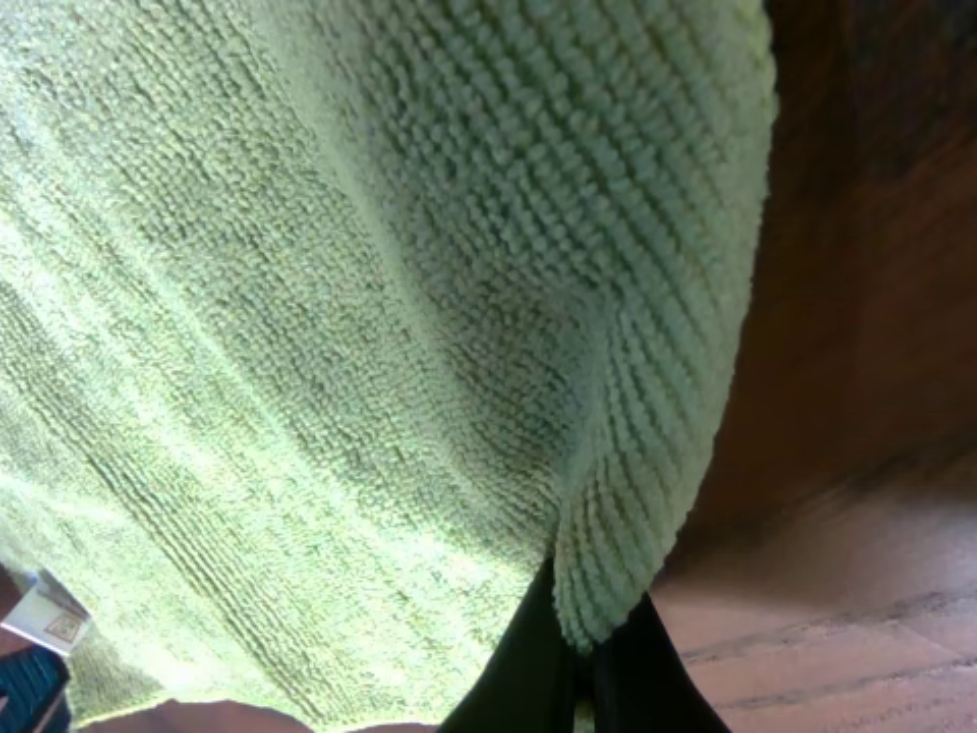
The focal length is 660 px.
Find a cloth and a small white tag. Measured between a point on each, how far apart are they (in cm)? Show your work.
Cloth: at (349, 233), depth ~ 7.9 cm
Small white tag: at (49, 619), depth ~ 21.7 cm
Offset across the image ~ 18.0 cm
Depth offset = 21.7 - 7.9 = 13.8 cm
Straight-line distance = sqrt(offset across the image**2 + depth offset**2) = sqrt(18.0**2 + 13.8**2) = 22.7 cm
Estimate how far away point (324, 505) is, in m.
0.114
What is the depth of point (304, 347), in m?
0.095
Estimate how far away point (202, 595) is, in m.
0.159
